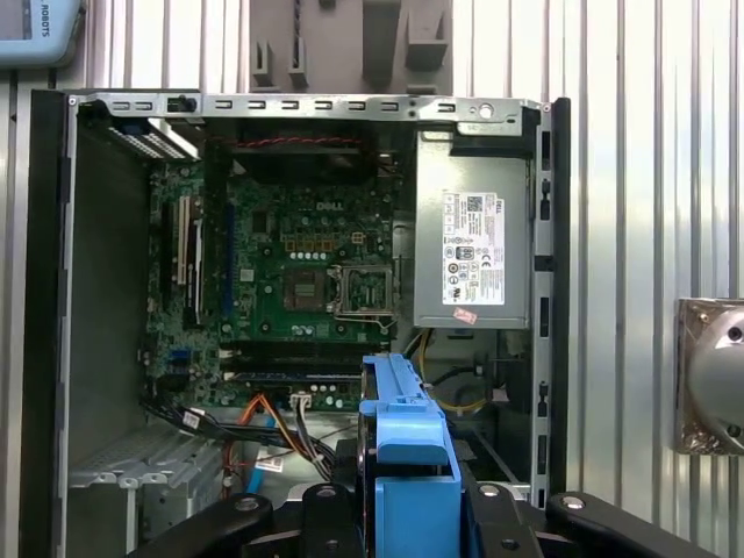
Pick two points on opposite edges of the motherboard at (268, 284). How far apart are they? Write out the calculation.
Real size ≈ 24.4 cm
Edge pixels: (149, 280), (396, 290)
Apparent size = √((396 - 149)² + (290 - 280)²) = 247 px
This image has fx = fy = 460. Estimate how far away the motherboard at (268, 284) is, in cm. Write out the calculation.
Depth = focal length · real size / apparent size = 460 · 24.4 / 247 = 45.4 cm
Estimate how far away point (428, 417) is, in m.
0.128
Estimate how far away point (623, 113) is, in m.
0.482
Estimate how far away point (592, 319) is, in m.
0.477
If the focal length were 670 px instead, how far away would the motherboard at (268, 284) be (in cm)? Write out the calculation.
Depth = focal length · real size / apparent size = 670 · 24.4 / 247 = 66.2 cm
